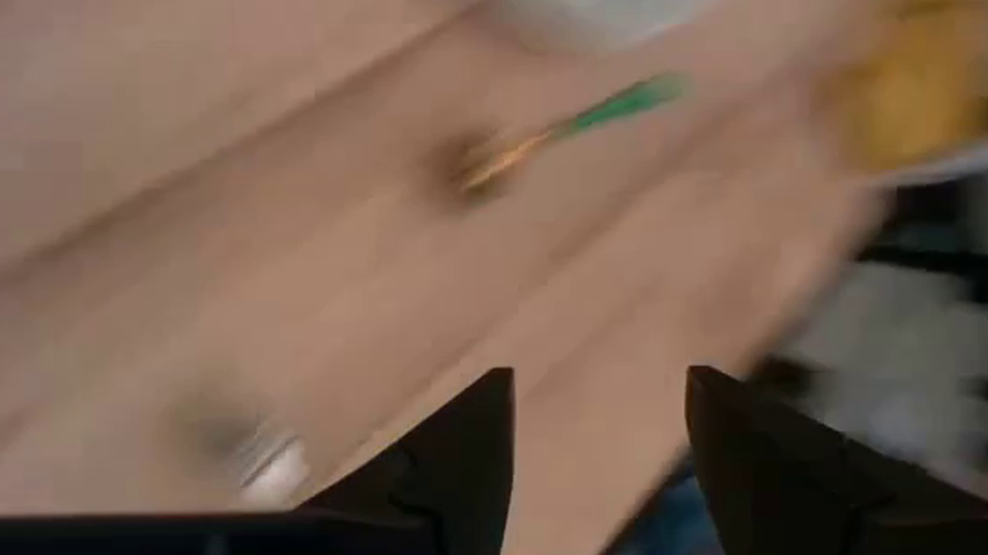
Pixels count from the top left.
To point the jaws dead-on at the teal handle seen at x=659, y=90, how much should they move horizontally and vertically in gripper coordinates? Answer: 5.2 centimetres right; 5.3 centimetres up
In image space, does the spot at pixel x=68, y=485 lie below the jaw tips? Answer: yep
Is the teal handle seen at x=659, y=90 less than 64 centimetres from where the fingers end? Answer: yep
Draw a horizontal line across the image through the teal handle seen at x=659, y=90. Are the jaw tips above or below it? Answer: below
